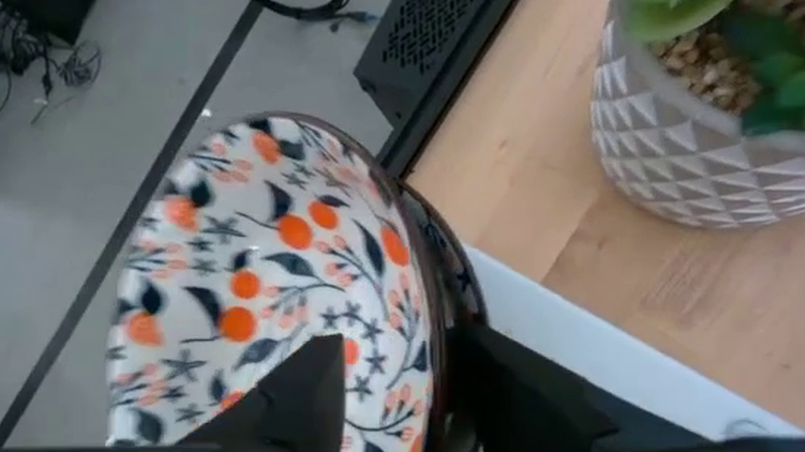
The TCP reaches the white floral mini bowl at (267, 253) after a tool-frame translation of 4 cm left, 1 cm up and 4 cm forward.
